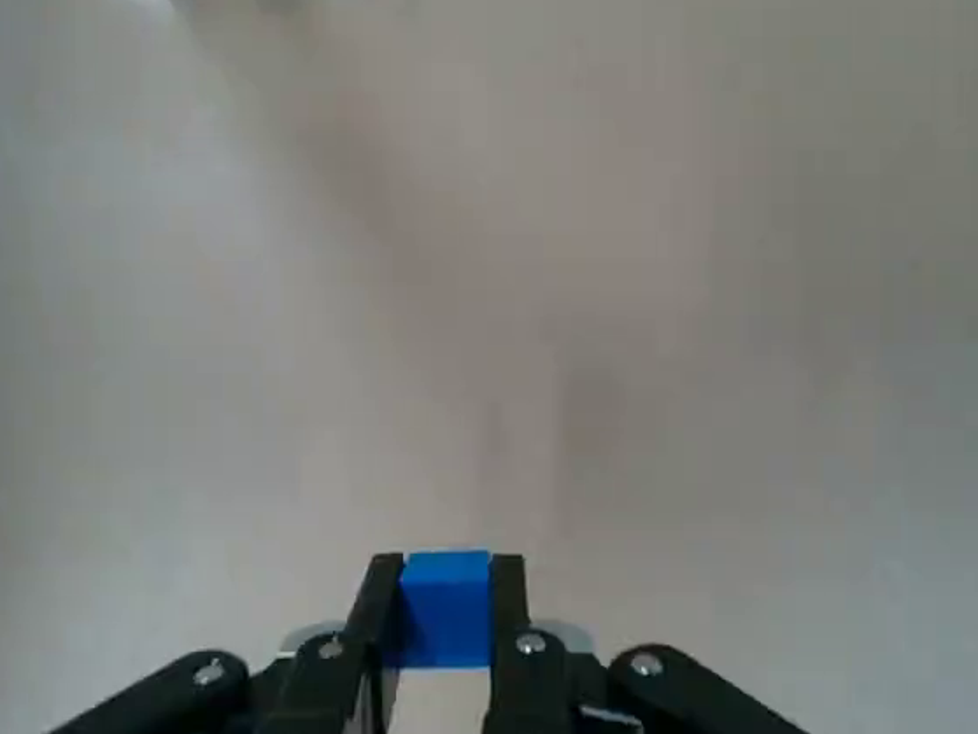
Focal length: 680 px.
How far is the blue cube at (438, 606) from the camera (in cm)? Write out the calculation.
Physical size ~ 2.2 cm
Edges: (438, 552), (438, 668)
Apparent size = 668 - 552 = 116 px
Depth = focal length * physical size / apparent size = 680 * 2.2 / 116 = 12.9 cm
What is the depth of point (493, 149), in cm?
27.1
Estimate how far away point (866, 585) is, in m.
0.24
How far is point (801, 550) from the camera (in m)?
0.25
